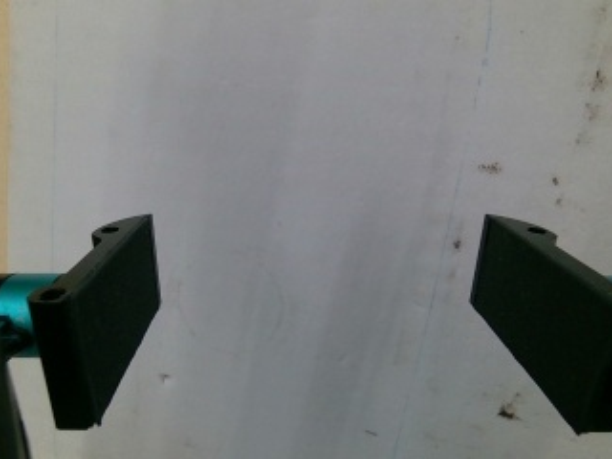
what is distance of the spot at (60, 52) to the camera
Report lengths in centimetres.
The camera is 17.9 centimetres from the spot at (60, 52).
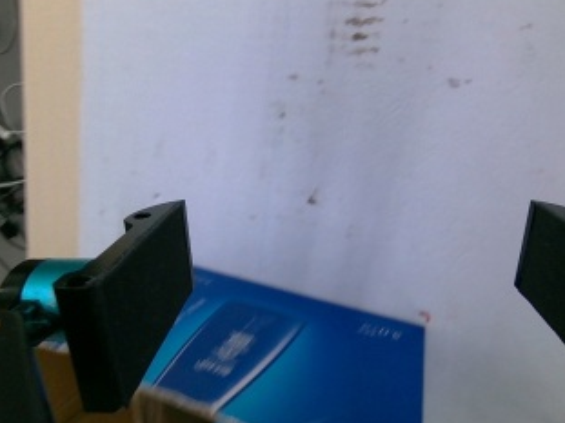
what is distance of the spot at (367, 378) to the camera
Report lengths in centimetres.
The camera is 25.7 centimetres from the spot at (367, 378).
